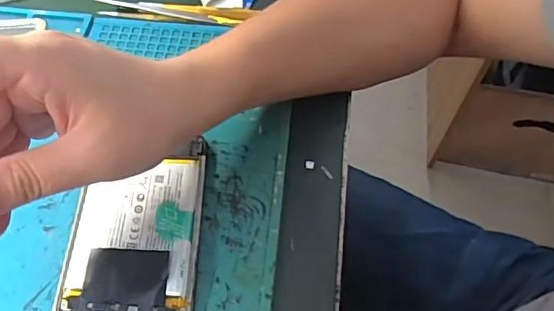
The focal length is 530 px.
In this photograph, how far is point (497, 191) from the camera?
1.211m

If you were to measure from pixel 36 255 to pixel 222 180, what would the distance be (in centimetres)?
11.6

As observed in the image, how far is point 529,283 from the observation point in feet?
1.774

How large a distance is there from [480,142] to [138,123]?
40.88 inches

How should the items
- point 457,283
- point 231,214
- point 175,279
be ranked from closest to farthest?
1. point 175,279
2. point 231,214
3. point 457,283

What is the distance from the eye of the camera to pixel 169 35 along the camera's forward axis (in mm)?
384

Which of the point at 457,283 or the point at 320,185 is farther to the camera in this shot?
the point at 457,283

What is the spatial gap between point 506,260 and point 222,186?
360mm

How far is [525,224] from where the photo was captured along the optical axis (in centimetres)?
120.3

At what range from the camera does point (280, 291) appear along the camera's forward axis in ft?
0.938

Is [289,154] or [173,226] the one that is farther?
[289,154]

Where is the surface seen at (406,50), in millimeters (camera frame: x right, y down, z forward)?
(77, -66, 344)

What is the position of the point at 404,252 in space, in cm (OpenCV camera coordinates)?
(13.1, 10.4, 60.2)

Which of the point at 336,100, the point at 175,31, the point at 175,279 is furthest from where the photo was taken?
the point at 175,31

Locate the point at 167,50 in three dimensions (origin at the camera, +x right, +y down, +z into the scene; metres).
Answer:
(-0.081, -0.077, 0.376)

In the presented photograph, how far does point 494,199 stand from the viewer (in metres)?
1.209

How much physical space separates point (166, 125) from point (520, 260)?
450mm

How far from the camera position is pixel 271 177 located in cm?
32.2

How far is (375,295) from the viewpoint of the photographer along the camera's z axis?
2.047 feet

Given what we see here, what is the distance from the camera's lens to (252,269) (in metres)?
0.289

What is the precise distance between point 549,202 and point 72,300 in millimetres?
1141

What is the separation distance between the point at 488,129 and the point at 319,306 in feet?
3.077
